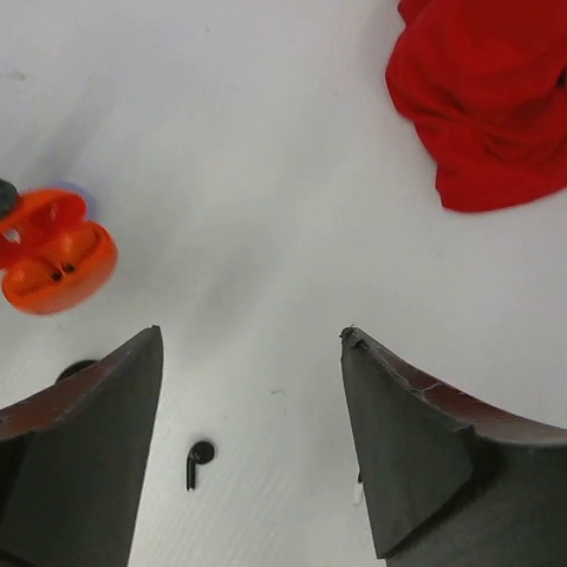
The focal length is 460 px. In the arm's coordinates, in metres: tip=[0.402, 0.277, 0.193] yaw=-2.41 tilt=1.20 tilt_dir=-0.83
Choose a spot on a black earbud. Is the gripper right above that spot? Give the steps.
Black earbud: pixel (203, 451)
Where the gripper would land: (262, 388)
Gap right in the picture ≈ -0.039 m
Gap up in the picture ≈ -0.042 m
Picture right, in the arm's axes = (cos(yaw), sin(yaw)) = (cos(-2.41), sin(-2.41)) = (-0.744, -0.668)
Picture up, in the arm's axes = (-sin(yaw), cos(yaw)) = (0.668, -0.744)
Move = gap right × picture right + gap up × picture up = -0.039 × (-0.744, -0.668) + (-0.042) × (0.668, -0.744) = (0.001, 0.057) m
New position = tip + move = (0.402, 0.277) + (0.001, 0.057) = (0.403, 0.334) m
Length of the move = √(0.001² + 0.057²) = 0.057 m
Lined up (within 0.02 m)? 0.057 ≥ 0.02, so no
